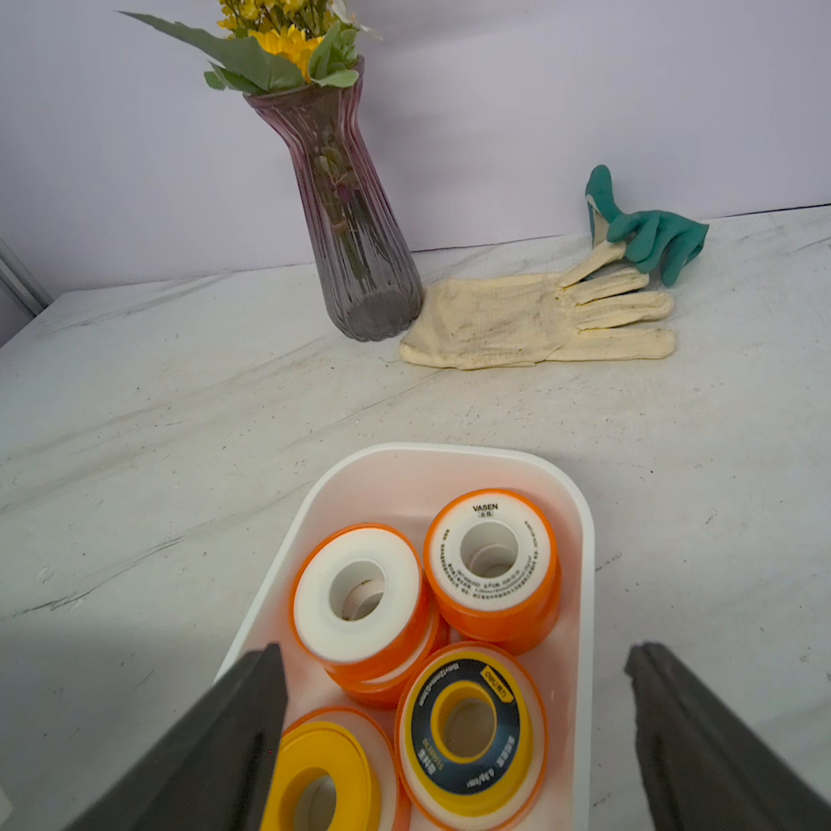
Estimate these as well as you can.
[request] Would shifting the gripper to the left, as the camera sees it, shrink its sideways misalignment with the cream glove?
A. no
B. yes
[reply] A
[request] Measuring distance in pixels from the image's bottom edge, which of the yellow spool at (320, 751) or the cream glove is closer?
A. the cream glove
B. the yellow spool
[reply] B
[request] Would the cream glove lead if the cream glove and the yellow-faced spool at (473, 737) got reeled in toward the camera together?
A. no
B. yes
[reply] A
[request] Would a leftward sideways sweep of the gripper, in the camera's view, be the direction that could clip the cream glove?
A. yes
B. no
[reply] B
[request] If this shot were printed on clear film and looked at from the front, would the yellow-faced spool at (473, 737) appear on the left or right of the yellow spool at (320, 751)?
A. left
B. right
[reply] B
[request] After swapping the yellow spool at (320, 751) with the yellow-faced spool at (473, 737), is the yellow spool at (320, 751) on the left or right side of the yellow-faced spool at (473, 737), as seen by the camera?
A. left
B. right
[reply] B
